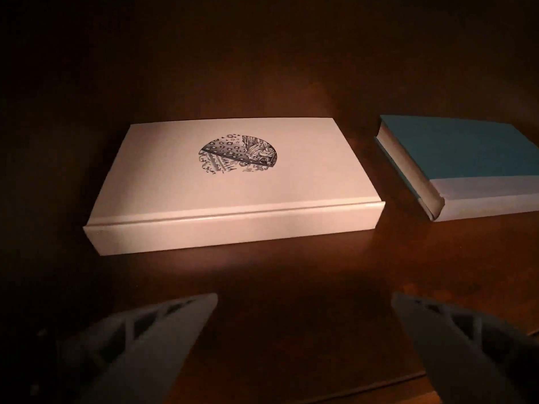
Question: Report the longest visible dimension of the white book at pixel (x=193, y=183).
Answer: 23.2 cm

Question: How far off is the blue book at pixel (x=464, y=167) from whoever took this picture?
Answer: 28.8 cm

